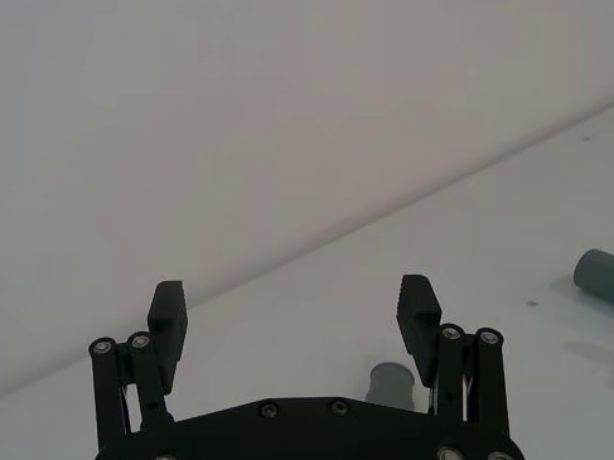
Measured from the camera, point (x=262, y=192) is 399 millimetres away.
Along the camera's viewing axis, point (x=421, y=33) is 426 millimetres out.
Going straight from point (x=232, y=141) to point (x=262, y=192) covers 51 millimetres.
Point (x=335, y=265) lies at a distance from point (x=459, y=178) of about 194 millimetres.
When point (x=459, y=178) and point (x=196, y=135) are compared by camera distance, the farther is point (x=459, y=178).
